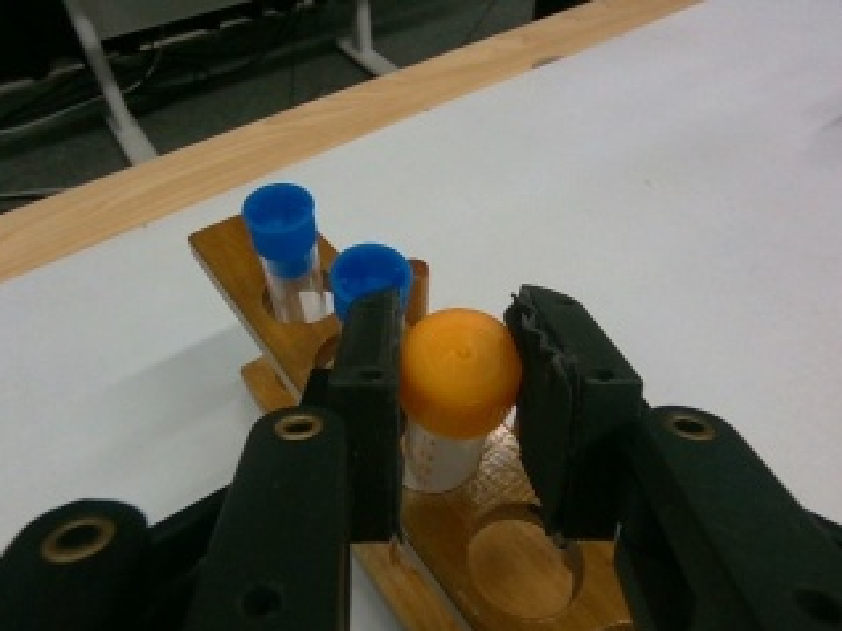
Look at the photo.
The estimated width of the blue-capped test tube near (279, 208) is 0.014m.
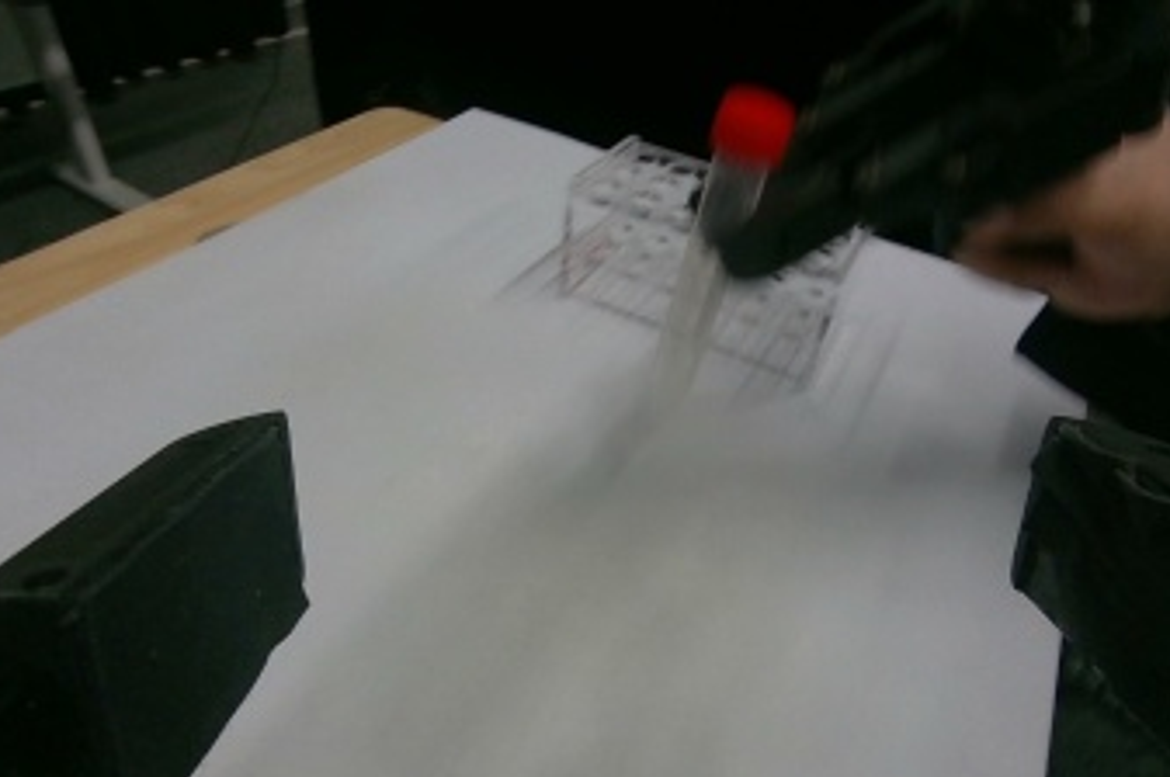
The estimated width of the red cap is 0.021m.
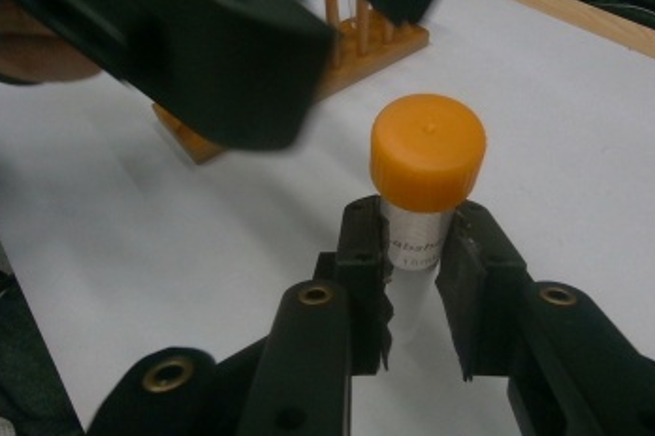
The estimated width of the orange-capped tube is 0.015m.
